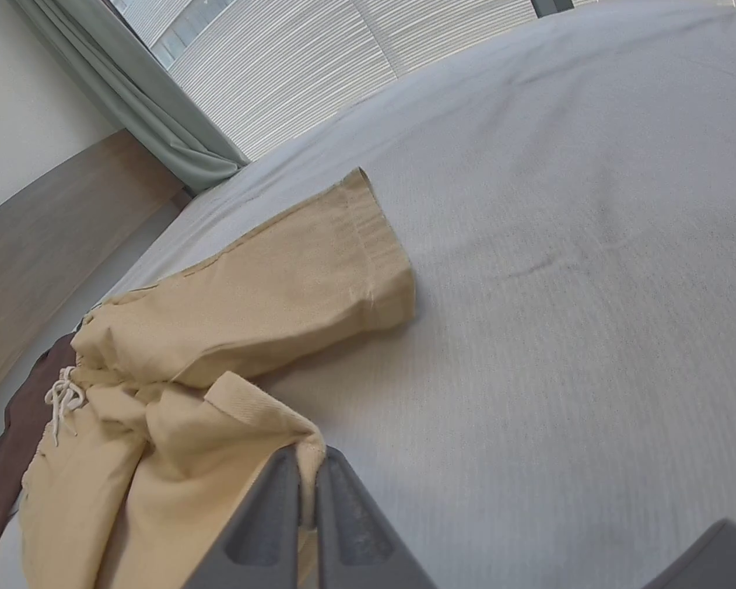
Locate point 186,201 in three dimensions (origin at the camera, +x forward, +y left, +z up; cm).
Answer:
(117.0, 80.5, 42.8)

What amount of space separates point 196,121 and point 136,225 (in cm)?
48.4

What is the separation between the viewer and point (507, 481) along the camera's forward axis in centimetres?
8.2

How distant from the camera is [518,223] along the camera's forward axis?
15.8 cm

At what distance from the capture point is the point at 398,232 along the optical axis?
20.7cm

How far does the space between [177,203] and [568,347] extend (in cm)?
142.7

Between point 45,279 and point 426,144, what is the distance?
42.74 inches

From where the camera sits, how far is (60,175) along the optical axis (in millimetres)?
676

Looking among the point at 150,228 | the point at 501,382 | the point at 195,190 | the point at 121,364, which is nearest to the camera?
the point at 501,382

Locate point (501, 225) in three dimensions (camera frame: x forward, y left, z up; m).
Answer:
(0.163, -0.075, 0.037)

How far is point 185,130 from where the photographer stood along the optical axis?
0.966m

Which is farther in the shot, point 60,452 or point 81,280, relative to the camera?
point 81,280

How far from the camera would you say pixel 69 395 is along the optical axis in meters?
0.239

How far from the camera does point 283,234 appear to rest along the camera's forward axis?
29.4 centimetres

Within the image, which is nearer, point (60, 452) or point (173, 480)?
point (173, 480)

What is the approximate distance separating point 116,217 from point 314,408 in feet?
3.967

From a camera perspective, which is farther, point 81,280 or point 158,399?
point 81,280

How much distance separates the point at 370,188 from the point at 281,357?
0.203 metres

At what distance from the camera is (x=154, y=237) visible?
3.261ft

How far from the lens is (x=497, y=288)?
5.36 inches

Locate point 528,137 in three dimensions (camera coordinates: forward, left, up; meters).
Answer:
(0.216, -0.132, 0.121)

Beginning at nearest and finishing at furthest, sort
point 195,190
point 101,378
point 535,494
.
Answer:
point 535,494
point 101,378
point 195,190
